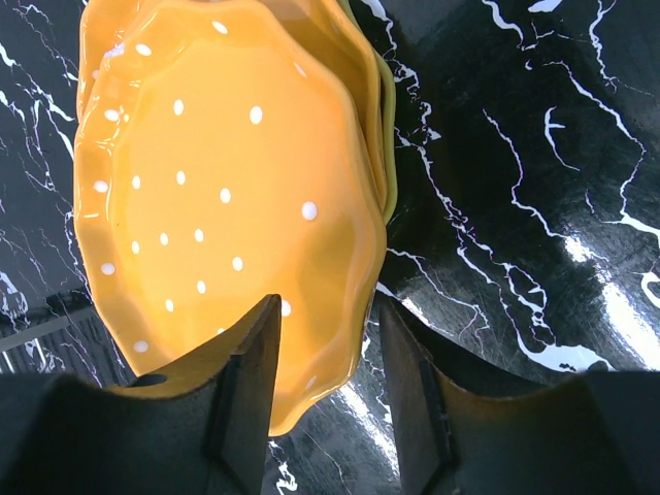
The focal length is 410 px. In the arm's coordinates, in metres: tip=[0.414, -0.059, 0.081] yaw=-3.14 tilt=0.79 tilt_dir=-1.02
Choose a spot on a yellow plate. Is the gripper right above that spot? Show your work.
Yellow plate: pixel (223, 190)
Going straight down, the gripper lands at: (341, 296)
Error right in the picture ≈ -0.064 m
Error up in the picture ≈ 0.039 m
Picture right, in the arm's axes = (cos(yaw), sin(yaw)) = (cos(-3.14), sin(-3.14)) = (-1.000, -0.002)
Picture up, in the arm's axes = (-sin(yaw), cos(yaw)) = (0.002, -1.000)
Move = error right * picture right + error up * picture up = -0.064 * (-1.000, -0.002) + 0.039 * (0.002, -1.000) = (0.064, -0.039) m
Goal = tip + move = (0.414, -0.059) + (0.064, -0.039) = (0.478, -0.098) m
Distance to move = sqrt(0.064^2 + (-0.039)^2) = 0.075 m
Lined up (within 0.02 m)? 0.075 >= 0.02, so no
